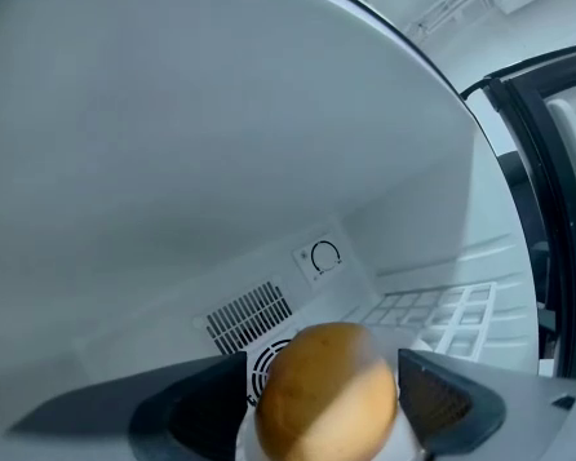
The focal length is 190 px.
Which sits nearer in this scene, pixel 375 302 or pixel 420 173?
pixel 420 173

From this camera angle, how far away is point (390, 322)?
0.200m

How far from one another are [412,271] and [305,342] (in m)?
0.208

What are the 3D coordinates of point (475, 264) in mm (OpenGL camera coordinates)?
(198, -31, -146)

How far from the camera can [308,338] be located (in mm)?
82

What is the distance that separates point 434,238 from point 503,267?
83 millimetres

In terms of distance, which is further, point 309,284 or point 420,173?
point 309,284

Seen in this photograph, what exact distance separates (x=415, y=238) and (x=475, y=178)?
0.318ft

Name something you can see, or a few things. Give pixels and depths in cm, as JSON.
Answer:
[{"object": "thermostat dial", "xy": [324, 257], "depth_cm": 26.0}, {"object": "round golden-brown bun", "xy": [324, 395], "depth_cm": 5.5}]

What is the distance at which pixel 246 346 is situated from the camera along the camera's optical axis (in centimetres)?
18.6

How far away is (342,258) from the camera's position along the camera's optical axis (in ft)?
0.890

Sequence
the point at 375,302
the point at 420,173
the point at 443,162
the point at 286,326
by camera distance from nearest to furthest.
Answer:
1. the point at 443,162
2. the point at 420,173
3. the point at 286,326
4. the point at 375,302

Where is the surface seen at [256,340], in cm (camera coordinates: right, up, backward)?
(-3.8, -11.7, -19.2)

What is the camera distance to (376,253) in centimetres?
25.7

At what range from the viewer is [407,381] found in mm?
58

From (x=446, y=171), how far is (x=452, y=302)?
0.463 feet

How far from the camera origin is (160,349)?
0.155 metres

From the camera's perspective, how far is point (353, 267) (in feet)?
0.901
